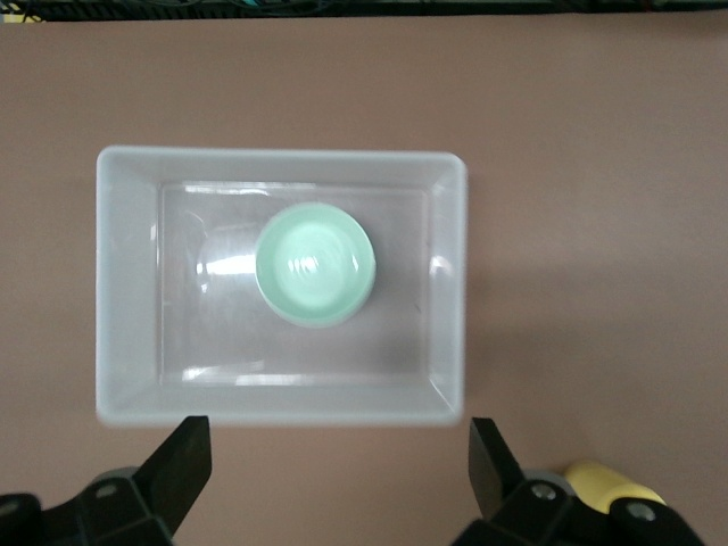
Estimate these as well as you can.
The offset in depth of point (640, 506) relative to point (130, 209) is -0.326 metres.
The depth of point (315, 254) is 0.483 metres.
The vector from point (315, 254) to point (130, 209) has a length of 0.187 metres.
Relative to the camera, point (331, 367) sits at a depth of 0.488 metres.
